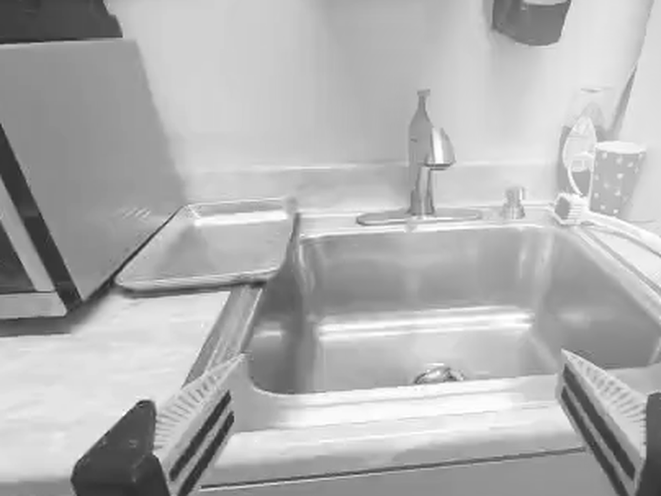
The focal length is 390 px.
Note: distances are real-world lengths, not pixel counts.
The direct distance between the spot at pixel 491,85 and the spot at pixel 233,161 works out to 21.7 inches.
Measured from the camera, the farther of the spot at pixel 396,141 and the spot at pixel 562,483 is the spot at pixel 396,141.
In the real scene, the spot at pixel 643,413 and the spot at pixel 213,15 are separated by 33.3 inches, point to point.
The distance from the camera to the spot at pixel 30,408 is 17.3 inches.
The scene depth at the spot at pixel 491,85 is 30.3 inches.
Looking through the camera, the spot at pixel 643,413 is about 4.4 inches away.
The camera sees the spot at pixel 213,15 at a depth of 29.7 inches.
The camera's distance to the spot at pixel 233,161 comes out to 34.0 inches.
